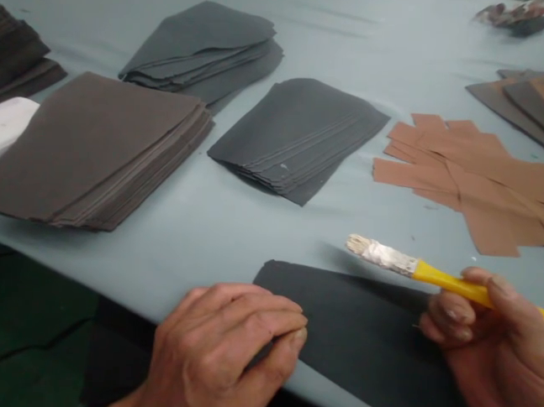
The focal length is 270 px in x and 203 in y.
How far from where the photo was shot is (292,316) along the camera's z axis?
0.682 ft

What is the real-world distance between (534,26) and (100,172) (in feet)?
3.143

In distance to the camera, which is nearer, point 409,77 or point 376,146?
point 376,146

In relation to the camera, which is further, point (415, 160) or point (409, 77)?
point (409, 77)

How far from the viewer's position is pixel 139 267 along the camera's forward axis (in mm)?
244

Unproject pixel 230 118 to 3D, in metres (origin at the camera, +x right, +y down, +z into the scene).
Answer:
(-0.055, -0.150, 0.343)

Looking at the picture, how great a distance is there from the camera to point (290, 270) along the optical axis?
0.851 feet

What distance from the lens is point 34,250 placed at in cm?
24.4

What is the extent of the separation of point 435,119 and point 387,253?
31.8 cm

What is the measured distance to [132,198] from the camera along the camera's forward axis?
0.836 ft

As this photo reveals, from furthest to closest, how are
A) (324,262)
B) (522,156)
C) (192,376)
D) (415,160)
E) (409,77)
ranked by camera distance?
(409,77), (522,156), (415,160), (324,262), (192,376)

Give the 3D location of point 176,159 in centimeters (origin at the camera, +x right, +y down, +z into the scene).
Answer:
(-10.5, -6.5, 29.1)

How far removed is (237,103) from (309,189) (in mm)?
196

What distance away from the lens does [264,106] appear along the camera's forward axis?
355 mm

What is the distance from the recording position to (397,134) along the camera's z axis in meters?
0.368

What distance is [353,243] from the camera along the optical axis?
242 mm

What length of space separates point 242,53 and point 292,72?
9.8cm

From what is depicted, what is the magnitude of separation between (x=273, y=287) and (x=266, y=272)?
1.8 centimetres

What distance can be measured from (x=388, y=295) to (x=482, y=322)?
0.070m

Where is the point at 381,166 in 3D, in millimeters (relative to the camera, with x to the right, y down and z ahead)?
(138, -63, 334)

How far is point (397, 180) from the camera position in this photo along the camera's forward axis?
32.5cm

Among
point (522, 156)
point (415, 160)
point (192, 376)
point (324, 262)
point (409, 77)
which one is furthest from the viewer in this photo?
point (409, 77)

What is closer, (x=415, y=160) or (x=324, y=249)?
(x=324, y=249)
